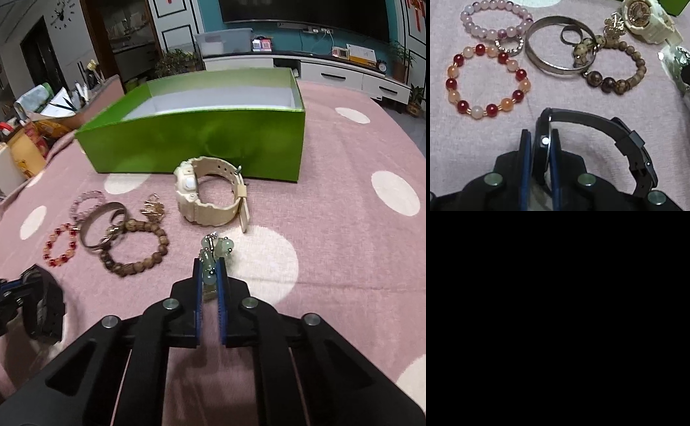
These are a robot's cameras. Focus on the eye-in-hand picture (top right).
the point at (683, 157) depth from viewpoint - 0.171 metres
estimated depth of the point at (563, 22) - 0.193 metres
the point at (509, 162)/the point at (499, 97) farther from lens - the point at (499, 97)
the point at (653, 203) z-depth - 0.066 metres
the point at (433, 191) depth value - 0.112 metres
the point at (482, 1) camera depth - 0.177 metres
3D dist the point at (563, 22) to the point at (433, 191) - 0.169 metres
